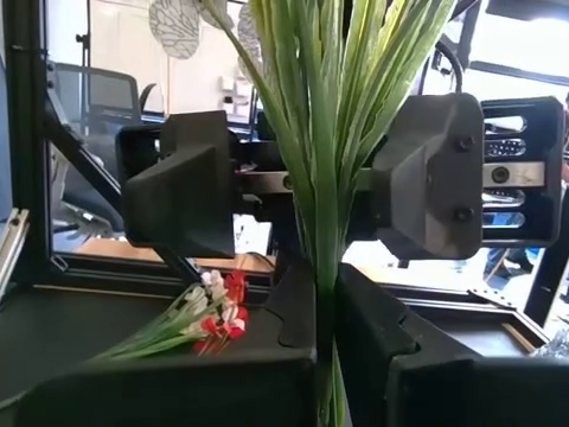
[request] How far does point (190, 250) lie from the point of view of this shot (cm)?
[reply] I'd say 13.8 centimetres.
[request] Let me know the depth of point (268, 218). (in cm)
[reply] Depth: 16.5 centimetres.
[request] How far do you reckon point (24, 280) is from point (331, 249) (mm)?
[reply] They're about 563 millimetres apart.
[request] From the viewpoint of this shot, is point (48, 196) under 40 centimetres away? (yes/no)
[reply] no
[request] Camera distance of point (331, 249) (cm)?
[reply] Depth: 9.7 centimetres.
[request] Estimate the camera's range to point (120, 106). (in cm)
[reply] About 248.1 centimetres.
